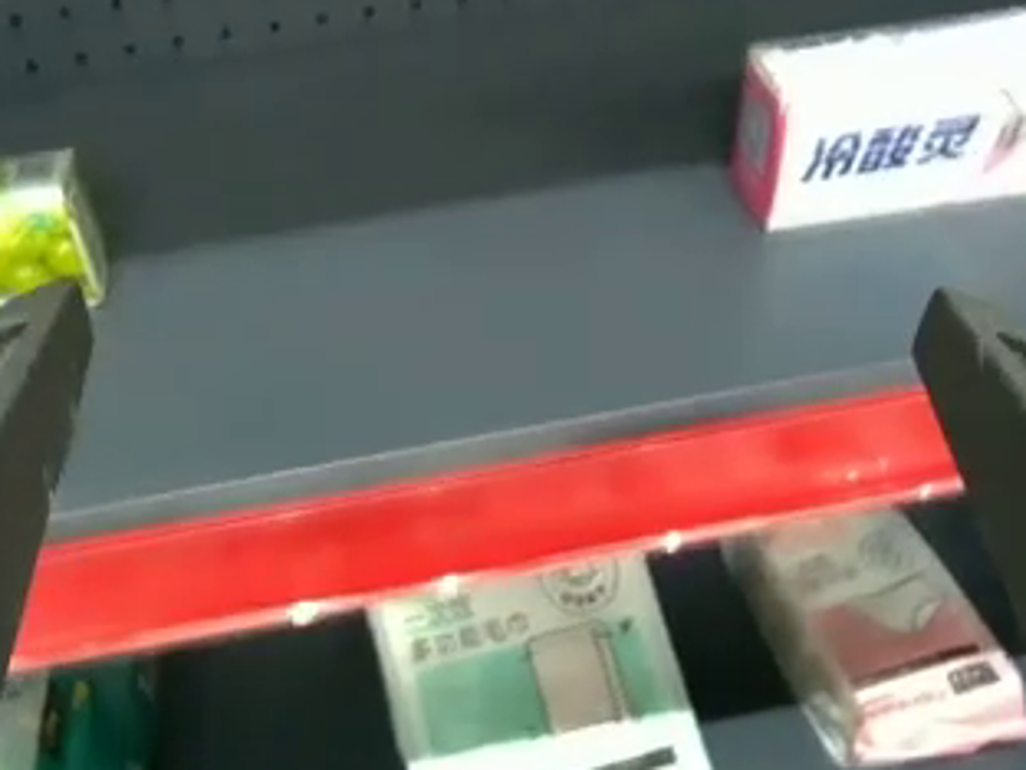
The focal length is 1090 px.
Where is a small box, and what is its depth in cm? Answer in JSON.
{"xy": [902, 676], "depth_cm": 67.6}
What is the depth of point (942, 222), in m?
0.405
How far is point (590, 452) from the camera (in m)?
0.346
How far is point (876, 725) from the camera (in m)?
0.655
